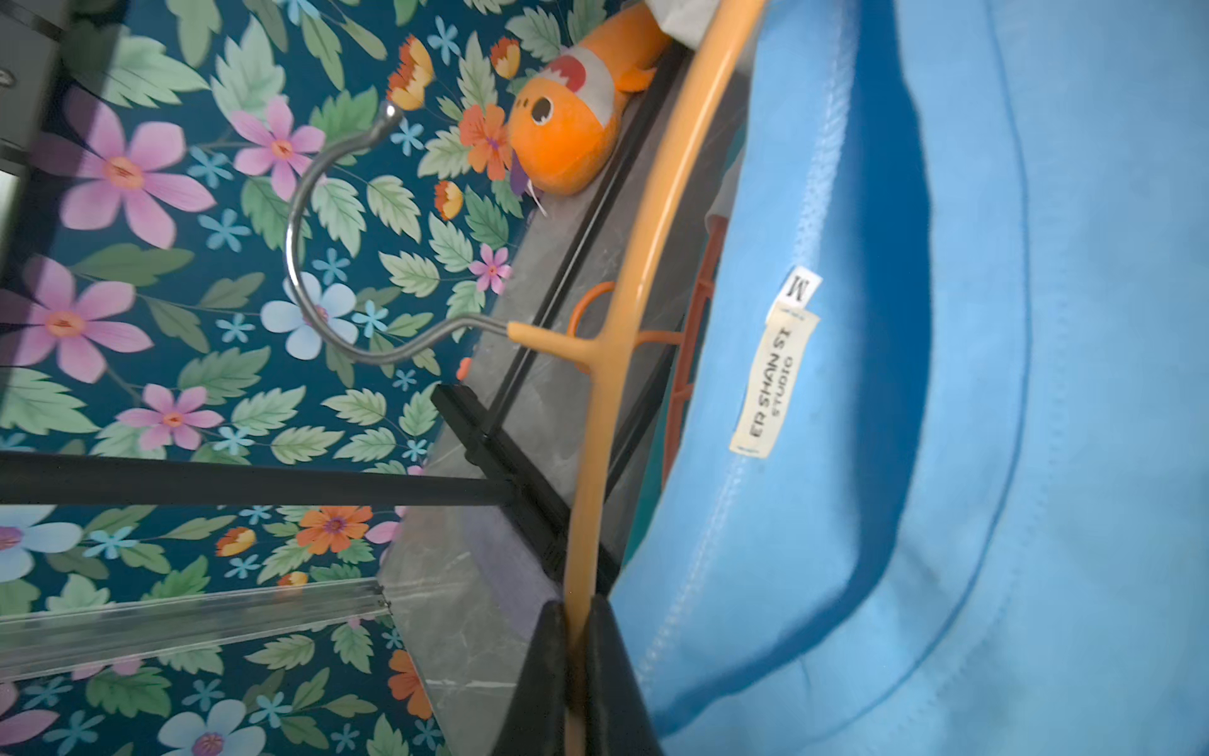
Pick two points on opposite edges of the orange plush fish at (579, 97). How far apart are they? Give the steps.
Actual size ≈ 8.8 cm
Edge pixels: (537, 74), (619, 120)
Size in the image = sqrt((619 - 537)^2 + (120 - 74)^2) = 94 px
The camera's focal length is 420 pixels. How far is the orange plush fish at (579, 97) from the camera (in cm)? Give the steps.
Depth = focal length * actual size / size in the image = 420 * 8.8 / 94 = 39.3 cm
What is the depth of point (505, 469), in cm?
42.7
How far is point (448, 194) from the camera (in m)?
0.475
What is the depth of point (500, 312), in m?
0.549
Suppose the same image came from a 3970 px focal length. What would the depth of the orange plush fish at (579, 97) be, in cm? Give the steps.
Depth = focal length * actual size / size in the image = 3970 * 8.8 / 94 = 371.7 cm
